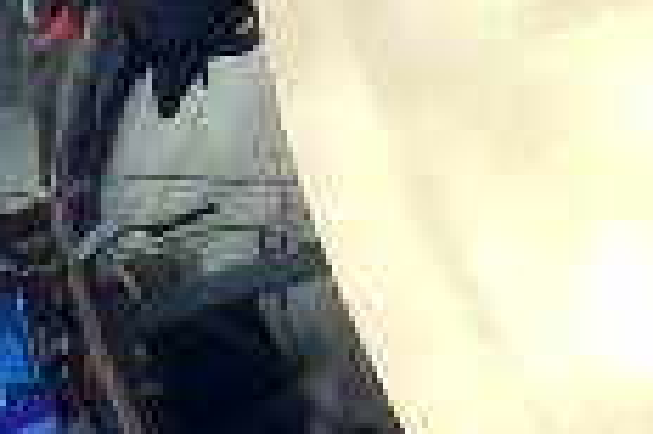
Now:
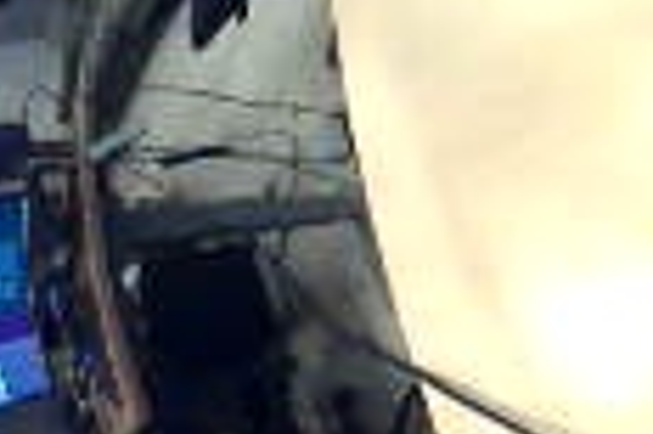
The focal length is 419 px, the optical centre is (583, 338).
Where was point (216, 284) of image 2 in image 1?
[222, 338]
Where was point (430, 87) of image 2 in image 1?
[411, 256]
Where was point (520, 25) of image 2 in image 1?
[497, 193]
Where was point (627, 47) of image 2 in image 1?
[619, 226]
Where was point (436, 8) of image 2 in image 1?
[399, 163]
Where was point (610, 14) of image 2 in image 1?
[596, 184]
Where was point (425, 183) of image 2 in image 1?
[425, 352]
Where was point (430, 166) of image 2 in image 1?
[427, 337]
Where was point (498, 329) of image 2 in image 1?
out of view
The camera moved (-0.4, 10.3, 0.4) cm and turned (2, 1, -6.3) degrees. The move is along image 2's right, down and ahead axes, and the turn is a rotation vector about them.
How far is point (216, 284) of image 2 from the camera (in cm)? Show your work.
Same point in image 1: (222, 338)
Lens distortion: too large to triangulate
Depth by eye ≈ 132.7 cm
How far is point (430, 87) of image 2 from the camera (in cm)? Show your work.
Same point in image 1: (411, 256)
Lens distortion: too large to triangulate
Depth by eye ≈ 22.4 cm
